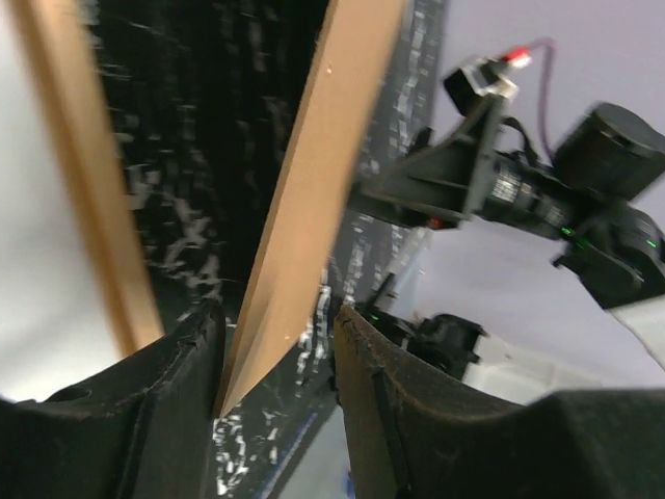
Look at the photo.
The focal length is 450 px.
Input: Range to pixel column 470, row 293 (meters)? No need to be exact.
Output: 0.90 meters or so.
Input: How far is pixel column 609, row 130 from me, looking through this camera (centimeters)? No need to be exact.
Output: Estimated at 35 centimeters.
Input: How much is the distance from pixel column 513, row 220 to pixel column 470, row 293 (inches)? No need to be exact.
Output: About 20 inches apart.
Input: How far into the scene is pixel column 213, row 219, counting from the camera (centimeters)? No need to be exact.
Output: About 27 centimeters from the camera.
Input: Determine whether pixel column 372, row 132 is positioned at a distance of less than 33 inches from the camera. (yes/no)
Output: Yes.
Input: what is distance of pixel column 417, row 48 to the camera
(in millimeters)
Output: Roughly 531 millimeters.
